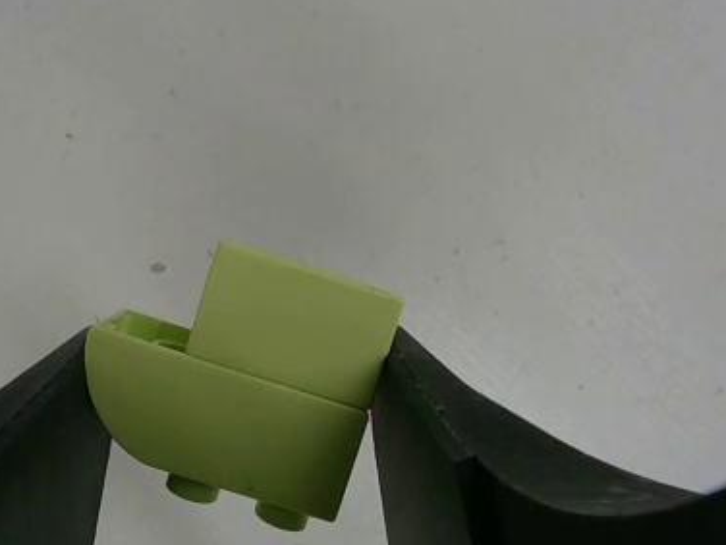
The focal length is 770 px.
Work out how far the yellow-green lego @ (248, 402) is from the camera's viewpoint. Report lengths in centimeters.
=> 12.3
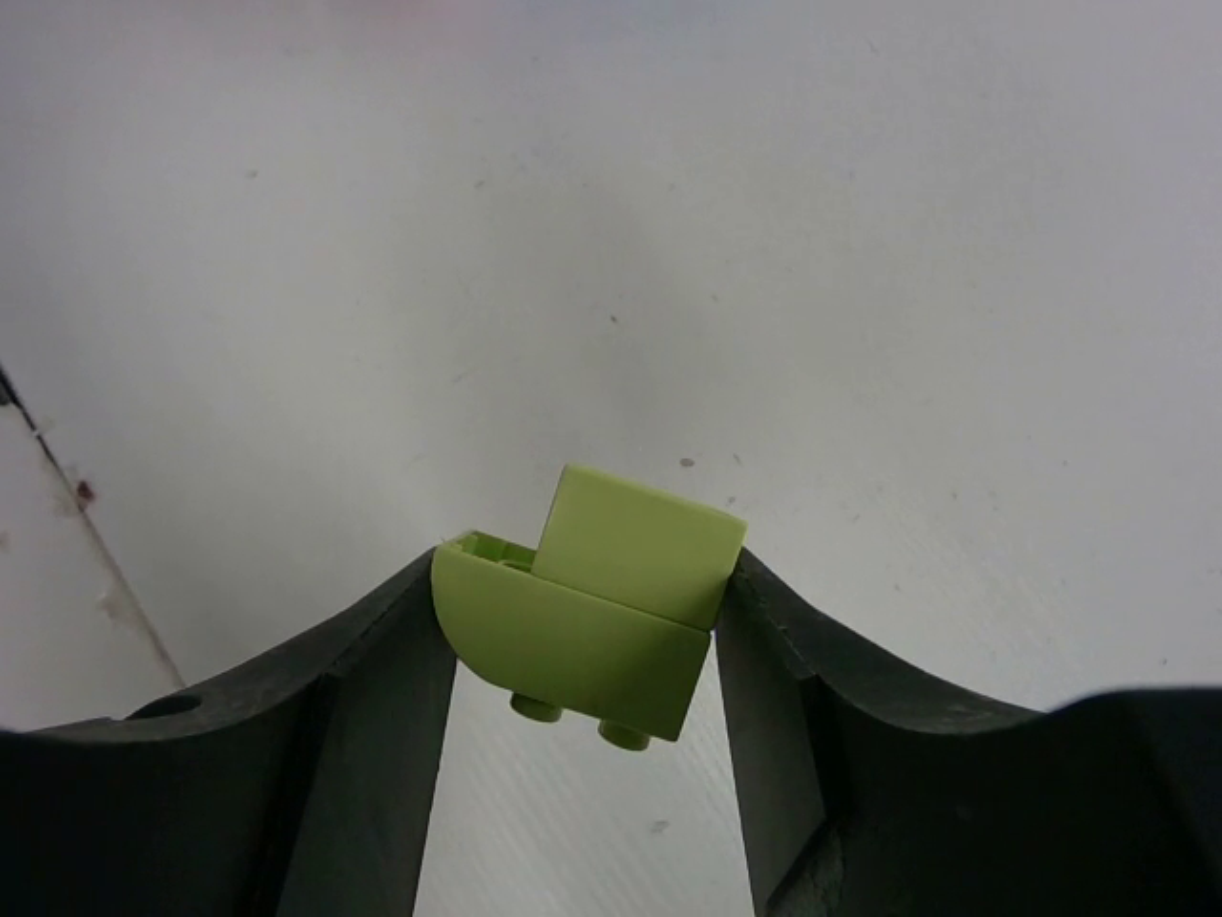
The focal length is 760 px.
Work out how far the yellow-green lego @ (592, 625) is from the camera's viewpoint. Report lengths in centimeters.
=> 12.5
